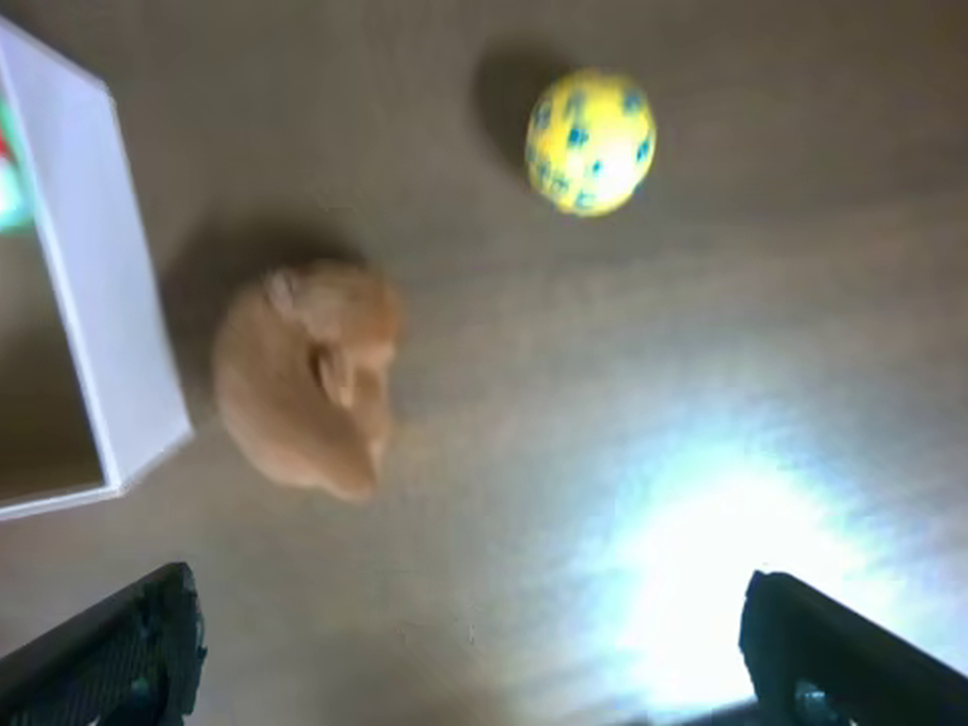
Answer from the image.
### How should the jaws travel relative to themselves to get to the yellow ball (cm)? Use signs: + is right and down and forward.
5.1, -3.9, 25.0

